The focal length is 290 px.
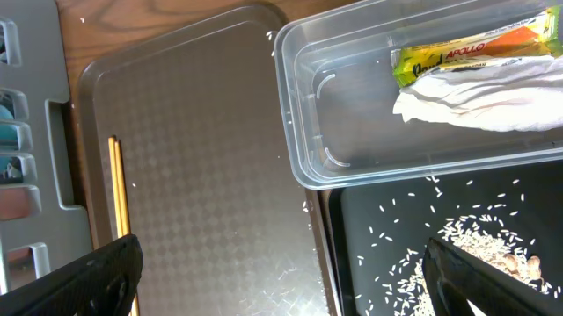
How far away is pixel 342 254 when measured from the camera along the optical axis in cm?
30.4

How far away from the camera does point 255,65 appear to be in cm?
33.5

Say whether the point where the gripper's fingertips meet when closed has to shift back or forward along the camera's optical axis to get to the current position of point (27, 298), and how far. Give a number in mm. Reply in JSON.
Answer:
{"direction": "back", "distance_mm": 38}

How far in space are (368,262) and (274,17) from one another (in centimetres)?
29.1

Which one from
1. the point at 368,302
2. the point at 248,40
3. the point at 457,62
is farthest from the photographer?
the point at 248,40

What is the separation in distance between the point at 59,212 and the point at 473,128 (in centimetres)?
48.8

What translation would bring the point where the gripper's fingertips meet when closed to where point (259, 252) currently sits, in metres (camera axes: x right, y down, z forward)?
(-0.023, 0.076, 0.234)

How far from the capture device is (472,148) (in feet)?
0.889

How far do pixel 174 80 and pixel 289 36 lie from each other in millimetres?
198

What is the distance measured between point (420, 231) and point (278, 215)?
0.488 ft

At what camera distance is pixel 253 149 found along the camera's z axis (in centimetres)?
33.3

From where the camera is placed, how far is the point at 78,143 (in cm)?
40.0

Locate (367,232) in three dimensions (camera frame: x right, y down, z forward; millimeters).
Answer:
(93, 79, 299)

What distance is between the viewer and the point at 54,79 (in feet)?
1.292

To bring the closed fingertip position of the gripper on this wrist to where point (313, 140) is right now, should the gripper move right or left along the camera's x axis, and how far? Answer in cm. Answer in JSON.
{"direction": "right", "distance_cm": 3.7}

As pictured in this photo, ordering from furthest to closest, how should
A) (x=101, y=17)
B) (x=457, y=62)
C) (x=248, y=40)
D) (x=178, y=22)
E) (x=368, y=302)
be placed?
(x=101, y=17), (x=178, y=22), (x=248, y=40), (x=368, y=302), (x=457, y=62)

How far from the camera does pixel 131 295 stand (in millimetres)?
91

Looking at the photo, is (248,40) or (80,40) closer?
(248,40)

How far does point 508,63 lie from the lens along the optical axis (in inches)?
9.67

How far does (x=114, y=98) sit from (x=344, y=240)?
0.349m

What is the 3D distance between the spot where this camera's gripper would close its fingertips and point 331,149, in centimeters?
22.2

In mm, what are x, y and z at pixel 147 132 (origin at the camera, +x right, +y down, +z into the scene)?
(-172, -32, 372)

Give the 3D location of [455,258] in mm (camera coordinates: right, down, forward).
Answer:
(49, 28, 79)

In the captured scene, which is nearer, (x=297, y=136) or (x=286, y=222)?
(x=297, y=136)

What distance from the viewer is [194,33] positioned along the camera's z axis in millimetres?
356

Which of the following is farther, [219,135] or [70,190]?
[70,190]

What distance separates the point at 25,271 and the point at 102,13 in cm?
34.6
